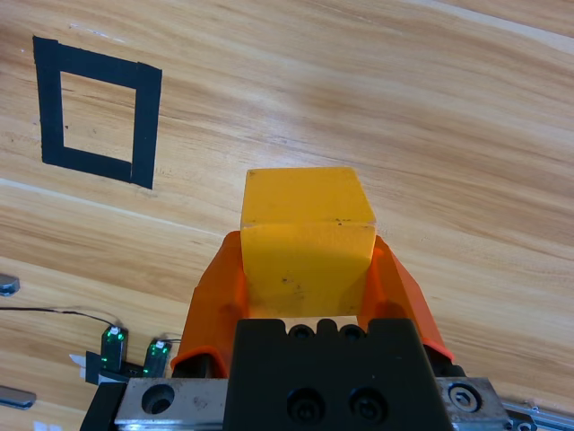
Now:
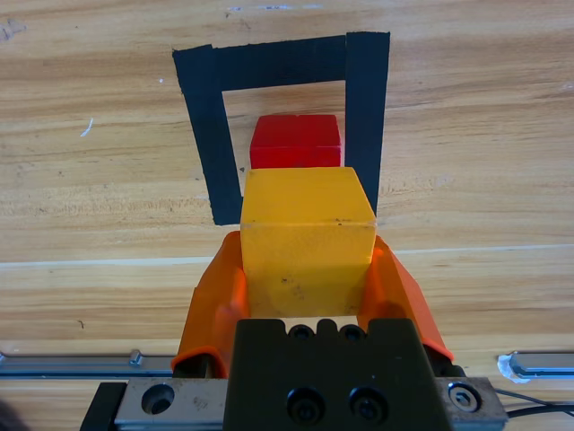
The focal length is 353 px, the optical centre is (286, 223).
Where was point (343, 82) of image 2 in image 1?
[134, 90]
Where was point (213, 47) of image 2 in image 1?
[59, 42]
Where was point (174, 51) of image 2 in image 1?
[33, 36]
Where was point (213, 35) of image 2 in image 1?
[60, 36]
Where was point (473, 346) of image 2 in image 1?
hidden
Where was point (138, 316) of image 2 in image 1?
out of view
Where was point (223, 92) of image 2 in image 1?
[61, 72]
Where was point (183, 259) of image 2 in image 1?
[14, 183]
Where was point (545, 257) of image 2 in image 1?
hidden
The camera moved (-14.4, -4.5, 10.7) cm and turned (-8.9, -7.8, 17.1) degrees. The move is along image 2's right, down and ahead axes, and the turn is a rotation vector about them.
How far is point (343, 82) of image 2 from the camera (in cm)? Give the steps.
In image 1: (134, 90)
Lens distortion: small
Without the rotation = (134, 90) rotated by (8.9, 7.8, -17.1) degrees = (140, 79)
Disparity in x = 140 - 343 = -203 px
Pixels from centre = 140 - 286 = -146 px
Depth = (focal length * move right - pixels from centre * move ahead) / disparity = (353 * (-14.4) - (-146) * 10.7) / (-203) = (-5083.2 - (-1562.2)) / (-203) = -3521 / (-203) = 17.3 cm
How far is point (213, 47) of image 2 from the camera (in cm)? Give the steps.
In image 1: (59, 42)
Lens distortion: small
Without the rotation = (59, 42) rotated by (8.9, 7.8, -17.1) degrees = (58, 57)
Disparity in x = 58 - 213 = -155 px
Pixels from centre = 58 - 286 = -228 px
Depth = (focal length * move right - pixels from centre * move ahead) / disparity = (353 * (-14.4) - (-228) * 10.7) / (-155) = (-5083.2 - (-2439.6)) / (-155) = -2643.6 / (-155) = 17.1 cm
